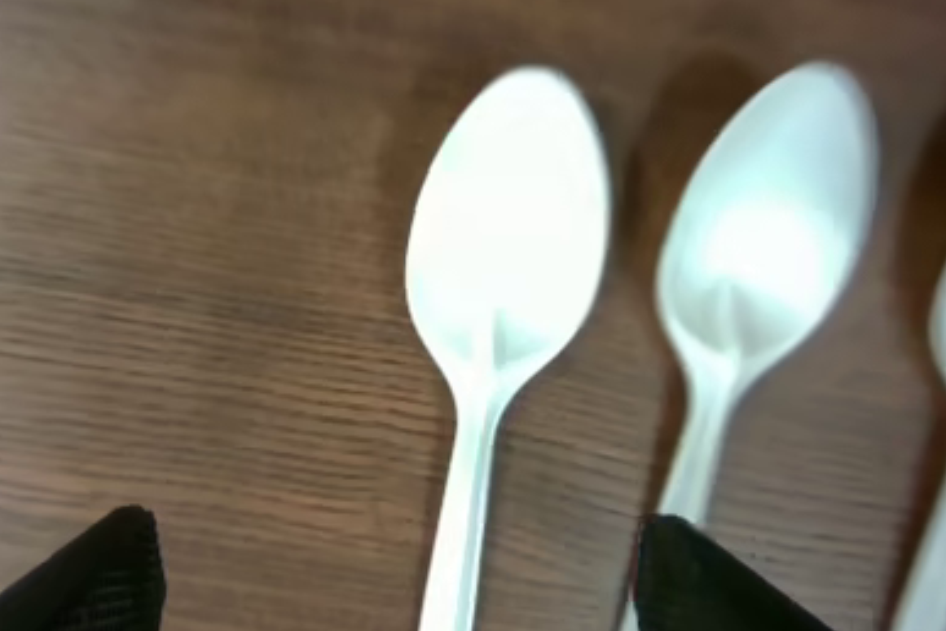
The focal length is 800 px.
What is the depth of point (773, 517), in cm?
17.8
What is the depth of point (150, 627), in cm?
9.2
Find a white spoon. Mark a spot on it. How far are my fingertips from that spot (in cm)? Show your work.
Where the fingertips would meet: at (394, 547), depth ≈ 9.5 cm
White spoon: at (771, 226), depth ≈ 15.3 cm
Forward = object depth − fingertip depth = 15.3 − 9.5 = 5.8 cm
Right of the fingertips ≈ 7.3 cm
Down from the fingertips ≈ -4.1 cm
Total distance = √(forward² + right² + down²) = √(5.8² + 7.3² + (-4.1)²) = 10.2 cm
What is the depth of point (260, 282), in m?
0.17
